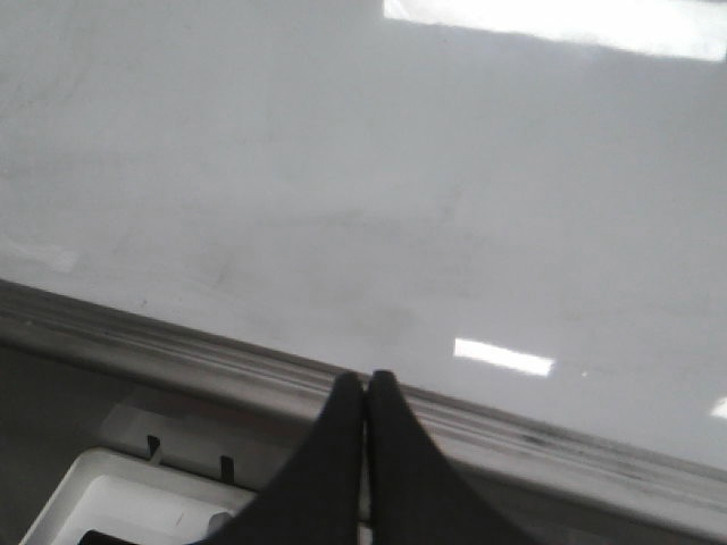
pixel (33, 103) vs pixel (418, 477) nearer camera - Pixel (418, 477).
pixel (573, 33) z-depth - 18.0 cm.
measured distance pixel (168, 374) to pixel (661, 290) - 15.7 cm.
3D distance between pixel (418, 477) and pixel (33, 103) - 19.2 cm.
